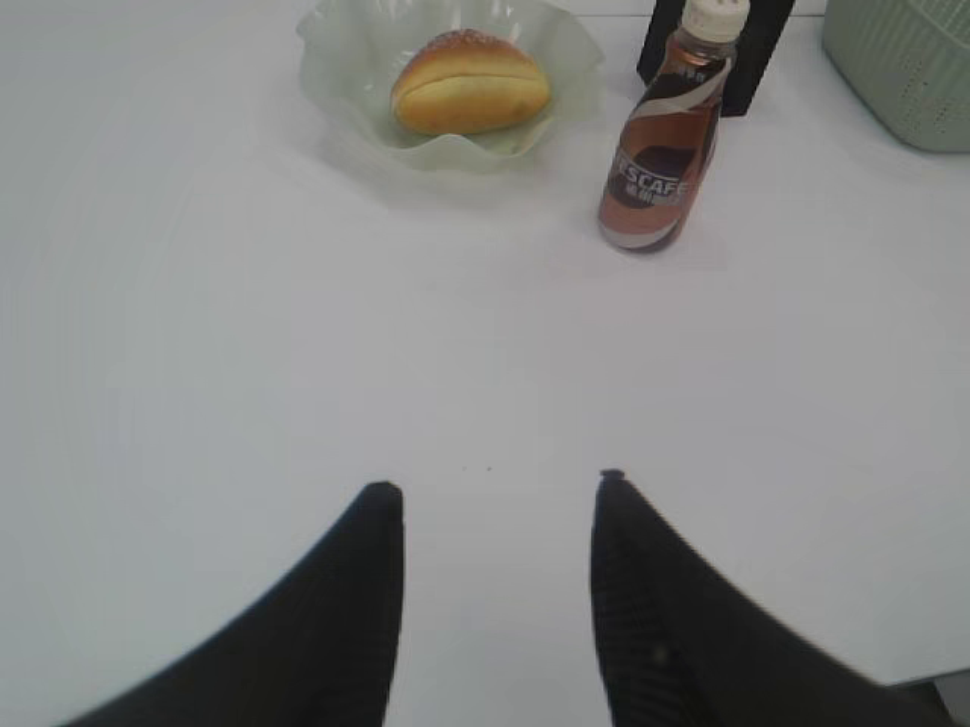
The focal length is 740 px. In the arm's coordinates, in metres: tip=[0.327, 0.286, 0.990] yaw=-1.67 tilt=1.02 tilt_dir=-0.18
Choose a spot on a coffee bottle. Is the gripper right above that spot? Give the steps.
Coffee bottle: at (669, 135)
Spot straight below the gripper: below the picture
Gap right in the picture ≈ 0.116 m
Gap up in the picture ≈ 0.296 m
Picture right, in the arm's axes = (cos(yaw), sin(yaw)) = (cos(-1.67), sin(-1.67)) = (-0.099, -0.995)
Picture up, in the arm's axes = (-sin(yaw), cos(yaw)) = (0.995, -0.099)
Move = gap right · picture right + gap up · picture up = 0.116 · (-0.099, -0.995) + 0.296 · (0.995, -0.099) = (0.283, -0.145) m
Target = tip + move = (0.327, 0.286) + (0.283, -0.145) = (0.610, 0.141) m
Distance to move = √(0.283² + (-0.145)²) = 0.318 m
Lined up (within 0.02 m)? 0.318 ≥ 0.02, so no
